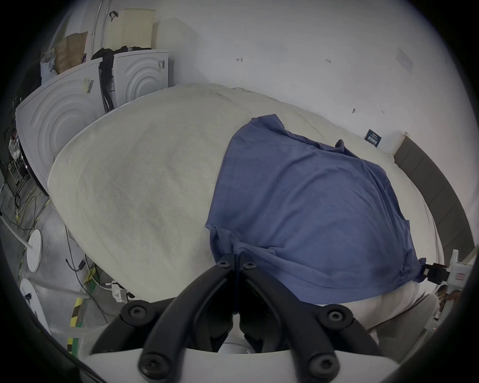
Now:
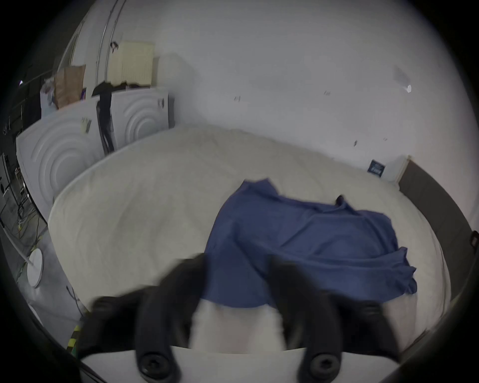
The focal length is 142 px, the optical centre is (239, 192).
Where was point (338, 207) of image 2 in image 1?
[337, 147]
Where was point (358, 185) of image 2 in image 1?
[355, 145]
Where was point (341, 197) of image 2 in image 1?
[340, 141]
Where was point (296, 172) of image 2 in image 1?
[297, 122]
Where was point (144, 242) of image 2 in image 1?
[159, 159]
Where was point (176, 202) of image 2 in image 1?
[190, 130]
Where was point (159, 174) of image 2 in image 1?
[169, 114]
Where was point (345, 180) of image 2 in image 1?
[343, 138]
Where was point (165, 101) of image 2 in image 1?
[165, 64]
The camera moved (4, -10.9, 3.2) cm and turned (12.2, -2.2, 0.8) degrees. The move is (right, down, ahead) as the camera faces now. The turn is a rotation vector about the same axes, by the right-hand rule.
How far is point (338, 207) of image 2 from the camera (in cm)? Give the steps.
In image 1: (337, 147)
Lens distortion: too large to triangulate
Depth by eye: about 35.3 cm
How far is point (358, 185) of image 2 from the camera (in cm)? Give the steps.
In image 1: (355, 145)
Lens distortion: too large to triangulate
Depth by eye: about 56.7 cm
